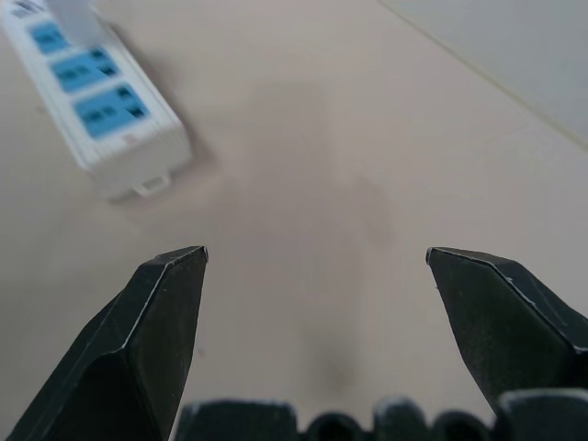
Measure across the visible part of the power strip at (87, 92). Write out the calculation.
True span ≈ 6.2 cm
Edges: (53, 118), (133, 58)
Apparent span = √((133 − 53)² + (118 − 58)²) = 100 px
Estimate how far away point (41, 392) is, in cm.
5.6
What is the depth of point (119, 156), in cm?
19.5
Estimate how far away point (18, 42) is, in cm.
23.1
